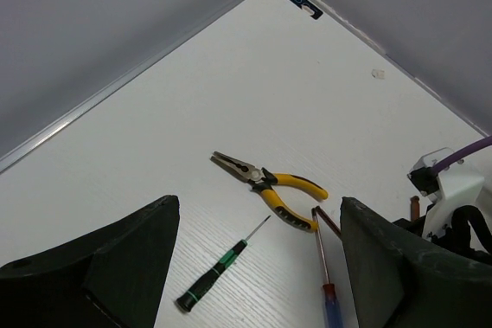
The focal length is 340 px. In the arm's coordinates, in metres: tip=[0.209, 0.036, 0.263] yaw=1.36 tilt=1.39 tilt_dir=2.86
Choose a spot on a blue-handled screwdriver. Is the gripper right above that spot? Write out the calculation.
Blue-handled screwdriver: at (329, 305)
Going straight down, the gripper lands at: (179, 288)
Error right in the image ≈ 0.172 m
Error up in the image ≈ -0.010 m
Image right, in the arm's axes = (cos(yaw), sin(yaw)) = (cos(1.36), sin(1.36)) = (0.209, 0.978)
Image up, in the arm's axes = (-sin(yaw), cos(yaw)) = (-0.978, 0.209)
Move = error right * image right + error up * image up = 0.172 * (0.209, 0.978) + (-0.010) * (-0.978, 0.209) = (0.046, 0.166) m
New position = tip + move = (0.209, 0.036) + (0.046, 0.166) = (0.255, 0.202) m
Length of the move = sqrt(0.046^2 + 0.166^2) = 0.172 m
Lined up (within 0.02 m)? 0.172 >= 0.02, so no
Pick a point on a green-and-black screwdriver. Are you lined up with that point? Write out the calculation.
Green-and-black screwdriver: at (216, 268)
Going straight down, the gripper lands at: (179, 288)
Error right in the image ≈ 0.036 m
Error up in the image ≈ 0.022 m
Image right, in the arm's axes = (cos(yaw), sin(yaw)) = (cos(1.36), sin(1.36)) = (0.209, 0.978)
Image up, in the arm's axes = (-sin(yaw), cos(yaw)) = (-0.978, 0.209)
Move = error right * image right + error up * image up = 0.036 * (0.209, 0.978) + 0.022 * (-0.978, 0.209) = (-0.014, 0.040) m
New position = tip + move = (0.209, 0.036) + (-0.014, 0.040) = (0.195, 0.076) m
Length of the move = sqrt((-0.014)^2 + 0.040^2) = 0.042 m
Lined up (within 0.02 m)? 0.042 >= 0.02, so no
